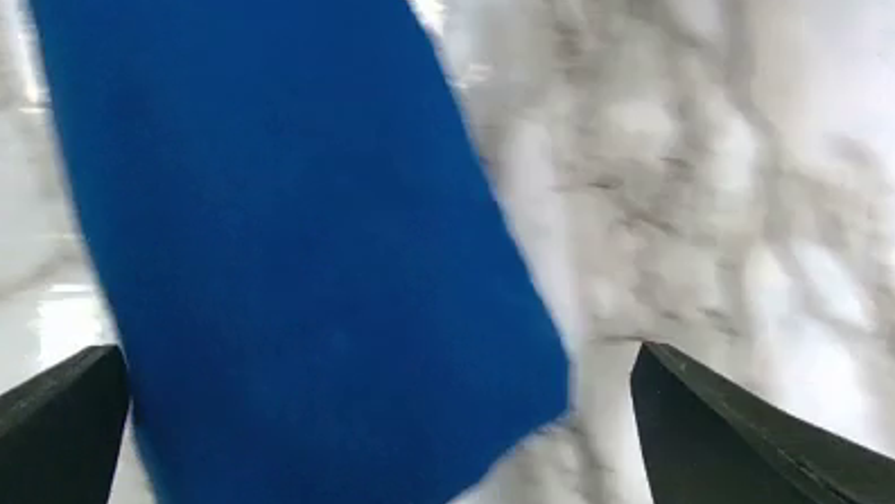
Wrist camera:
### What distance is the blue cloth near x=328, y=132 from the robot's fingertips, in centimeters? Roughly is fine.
about 4 centimetres

